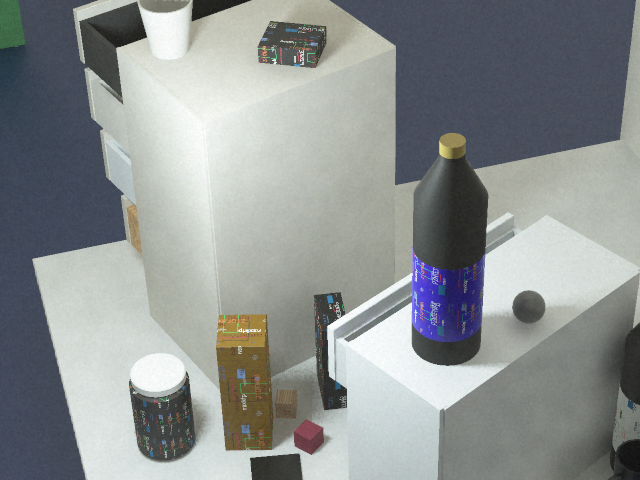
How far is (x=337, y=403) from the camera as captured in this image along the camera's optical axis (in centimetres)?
230.5

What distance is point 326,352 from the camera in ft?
7.340

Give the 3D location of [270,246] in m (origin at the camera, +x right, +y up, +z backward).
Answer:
(-0.072, -0.009, -2.219)

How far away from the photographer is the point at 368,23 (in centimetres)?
461.7

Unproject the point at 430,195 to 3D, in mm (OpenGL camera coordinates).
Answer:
(128, 52, -1761)

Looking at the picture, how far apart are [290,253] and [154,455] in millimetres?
357

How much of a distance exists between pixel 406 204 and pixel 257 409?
650 mm

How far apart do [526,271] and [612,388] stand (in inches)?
9.28

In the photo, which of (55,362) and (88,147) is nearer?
(55,362)

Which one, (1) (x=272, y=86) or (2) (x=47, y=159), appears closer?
(1) (x=272, y=86)

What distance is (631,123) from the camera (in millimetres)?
2806

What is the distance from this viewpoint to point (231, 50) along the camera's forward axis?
2167mm

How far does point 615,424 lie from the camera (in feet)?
7.075

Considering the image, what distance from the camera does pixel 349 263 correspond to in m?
2.341

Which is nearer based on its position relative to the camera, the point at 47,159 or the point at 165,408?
the point at 165,408

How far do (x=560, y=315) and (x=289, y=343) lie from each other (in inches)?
20.93

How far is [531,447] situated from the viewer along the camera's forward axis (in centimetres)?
204.6
